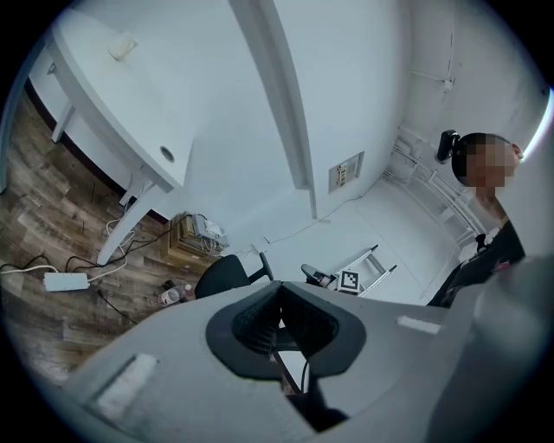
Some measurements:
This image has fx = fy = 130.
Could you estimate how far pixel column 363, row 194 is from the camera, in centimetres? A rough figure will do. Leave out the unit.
196
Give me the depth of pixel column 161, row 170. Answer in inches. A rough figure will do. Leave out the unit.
11
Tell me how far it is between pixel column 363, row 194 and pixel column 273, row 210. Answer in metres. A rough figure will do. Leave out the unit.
1.59
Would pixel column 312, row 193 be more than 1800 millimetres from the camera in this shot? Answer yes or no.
no
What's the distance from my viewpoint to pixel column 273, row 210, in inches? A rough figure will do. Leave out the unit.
59
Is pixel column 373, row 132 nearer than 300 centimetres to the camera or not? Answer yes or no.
yes
